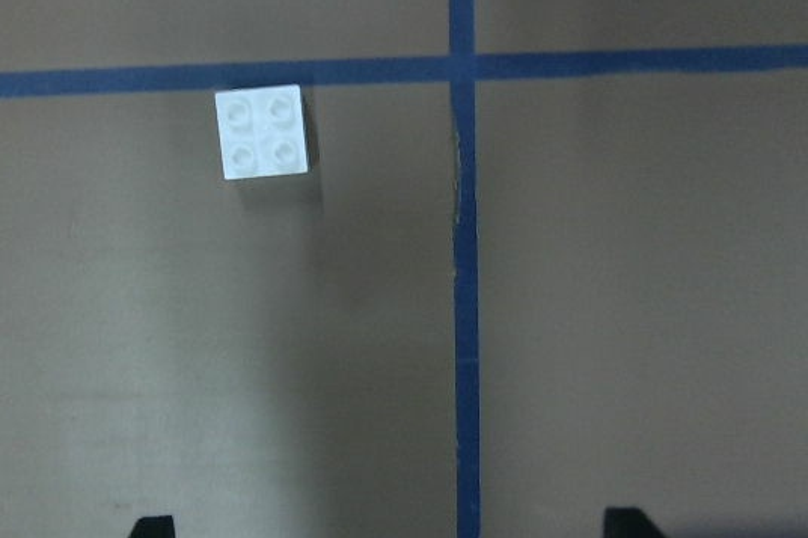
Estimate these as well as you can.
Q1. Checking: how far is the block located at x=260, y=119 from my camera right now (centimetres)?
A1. about 26.0 cm

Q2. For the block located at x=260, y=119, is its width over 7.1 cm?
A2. no

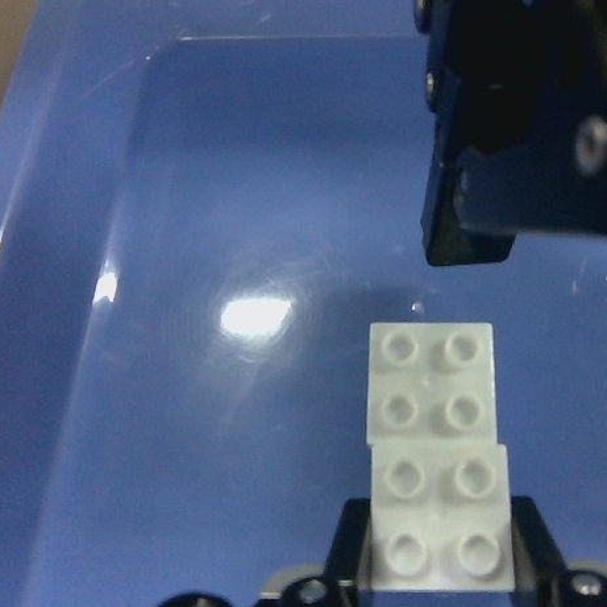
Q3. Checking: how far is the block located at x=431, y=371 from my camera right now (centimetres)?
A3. about 15.3 cm

